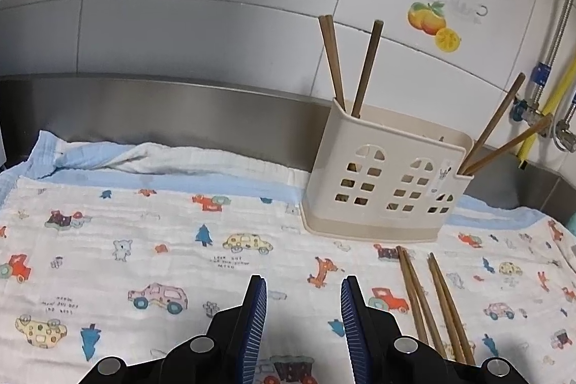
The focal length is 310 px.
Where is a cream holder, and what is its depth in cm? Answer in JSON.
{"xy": [384, 181], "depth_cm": 32.2}
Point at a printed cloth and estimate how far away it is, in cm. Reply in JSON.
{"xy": [96, 284], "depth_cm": 22.1}
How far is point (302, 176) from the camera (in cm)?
43.0
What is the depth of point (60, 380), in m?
0.144
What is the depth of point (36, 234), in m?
0.232
